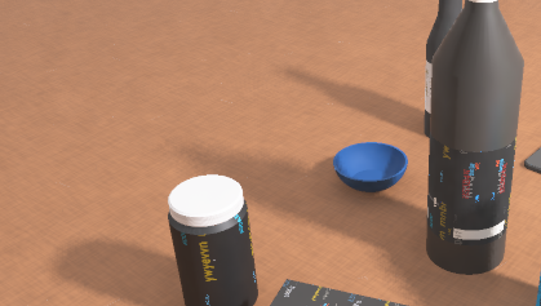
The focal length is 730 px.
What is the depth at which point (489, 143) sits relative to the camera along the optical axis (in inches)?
26.99

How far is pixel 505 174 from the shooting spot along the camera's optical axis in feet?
2.343

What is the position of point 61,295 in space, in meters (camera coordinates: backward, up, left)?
(-0.808, -0.152, 0.222)

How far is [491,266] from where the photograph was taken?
769mm

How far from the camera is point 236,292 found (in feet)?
2.384

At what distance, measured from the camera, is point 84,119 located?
1.163 m

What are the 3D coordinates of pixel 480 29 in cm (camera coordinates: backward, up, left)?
(-64.9, 11.3, -19.2)

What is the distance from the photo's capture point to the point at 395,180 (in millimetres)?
894

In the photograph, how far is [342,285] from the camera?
774 mm

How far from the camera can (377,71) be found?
1231 millimetres

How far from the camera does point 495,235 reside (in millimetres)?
748
